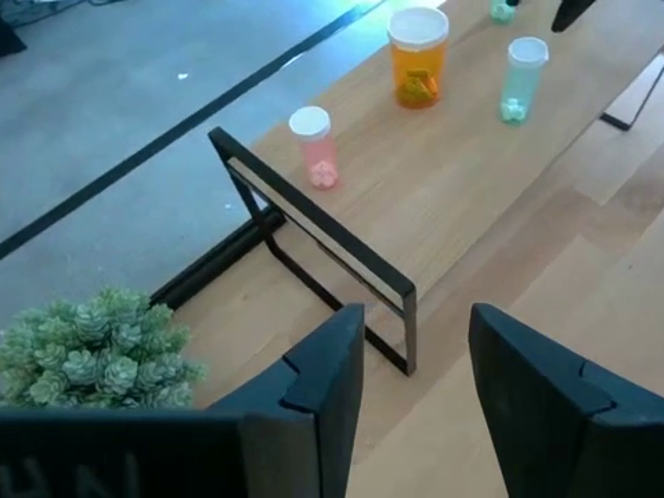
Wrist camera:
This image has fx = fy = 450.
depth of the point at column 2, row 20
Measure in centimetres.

approx. 201.7 cm

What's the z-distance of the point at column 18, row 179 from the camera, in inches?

approx. 66.5 in

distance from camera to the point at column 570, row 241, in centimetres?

approx. 44.8 cm

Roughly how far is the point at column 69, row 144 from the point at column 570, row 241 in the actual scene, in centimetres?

approx. 182.3 cm

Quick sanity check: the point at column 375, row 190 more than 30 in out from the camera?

no

